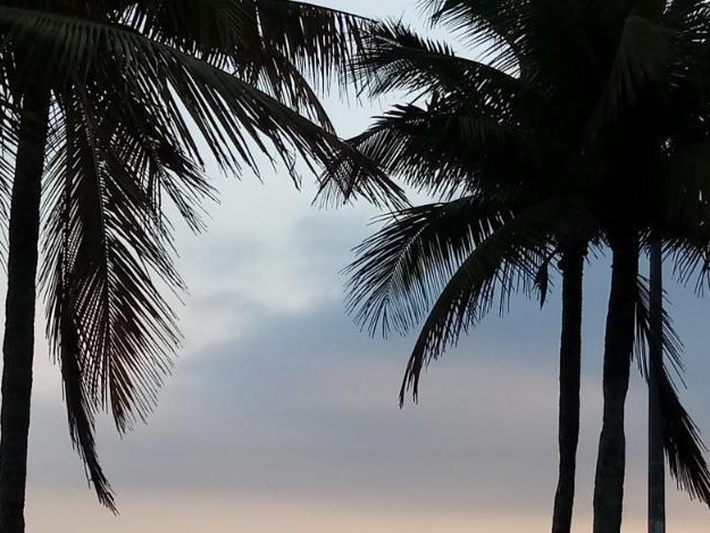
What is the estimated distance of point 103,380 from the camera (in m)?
13.4

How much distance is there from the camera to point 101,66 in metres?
8.24

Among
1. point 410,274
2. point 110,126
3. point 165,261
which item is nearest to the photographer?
point 110,126

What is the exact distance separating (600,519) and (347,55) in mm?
4428

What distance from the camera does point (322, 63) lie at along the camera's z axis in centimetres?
1256

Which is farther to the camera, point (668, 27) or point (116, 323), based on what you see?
point (116, 323)

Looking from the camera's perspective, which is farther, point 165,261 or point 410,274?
point 410,274

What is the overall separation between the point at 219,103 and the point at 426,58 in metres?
6.34

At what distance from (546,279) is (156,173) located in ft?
21.3

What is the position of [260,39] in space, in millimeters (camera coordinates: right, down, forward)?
(-760, -1832, 12006)

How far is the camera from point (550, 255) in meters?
15.8

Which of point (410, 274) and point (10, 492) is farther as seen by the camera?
point (410, 274)

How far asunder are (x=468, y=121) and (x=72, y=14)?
4116mm

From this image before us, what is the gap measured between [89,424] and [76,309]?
1052 millimetres

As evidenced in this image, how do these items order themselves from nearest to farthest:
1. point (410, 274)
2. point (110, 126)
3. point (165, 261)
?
point (110, 126) → point (165, 261) → point (410, 274)

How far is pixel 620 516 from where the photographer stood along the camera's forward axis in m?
11.0

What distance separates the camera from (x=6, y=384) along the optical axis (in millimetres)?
12704

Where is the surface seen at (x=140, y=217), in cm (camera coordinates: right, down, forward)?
(-182, -42, 1270)

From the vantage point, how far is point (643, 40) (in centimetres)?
997

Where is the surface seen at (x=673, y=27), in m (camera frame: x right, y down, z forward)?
(2.43, -1.82, 11.28)

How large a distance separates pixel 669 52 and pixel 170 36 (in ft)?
12.9

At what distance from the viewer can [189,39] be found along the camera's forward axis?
11.8 metres

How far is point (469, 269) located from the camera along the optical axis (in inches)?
514
